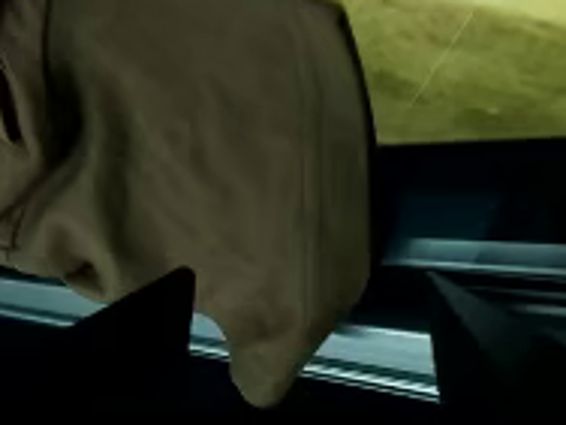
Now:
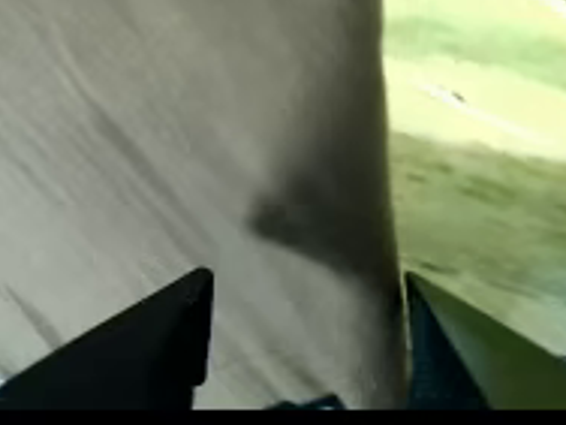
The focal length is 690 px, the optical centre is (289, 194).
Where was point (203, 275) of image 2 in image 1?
on the gripper
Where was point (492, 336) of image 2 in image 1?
on the gripper
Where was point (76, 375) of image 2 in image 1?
on the gripper
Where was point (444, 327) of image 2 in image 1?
on the gripper
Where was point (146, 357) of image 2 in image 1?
on the gripper
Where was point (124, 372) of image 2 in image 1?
on the gripper
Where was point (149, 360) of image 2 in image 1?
on the gripper
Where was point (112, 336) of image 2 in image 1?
on the gripper
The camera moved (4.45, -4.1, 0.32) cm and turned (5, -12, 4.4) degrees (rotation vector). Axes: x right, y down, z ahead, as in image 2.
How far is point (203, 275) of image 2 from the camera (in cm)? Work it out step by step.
Match in image 1: it moves with the camera, so can't triangulate
Depth by eye ≈ 18.7 cm
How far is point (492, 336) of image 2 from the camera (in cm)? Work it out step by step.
Match in image 1: it moves with the camera, so can't triangulate
Depth by eye ≈ 15.2 cm
